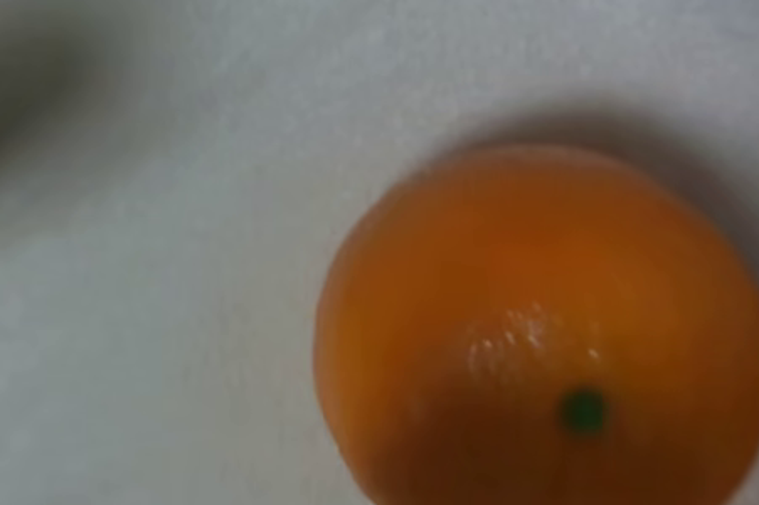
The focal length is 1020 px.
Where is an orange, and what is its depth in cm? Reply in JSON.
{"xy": [544, 342], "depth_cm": 17.5}
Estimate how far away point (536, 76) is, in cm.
21.6
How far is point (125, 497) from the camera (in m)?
0.239
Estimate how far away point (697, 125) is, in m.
0.218
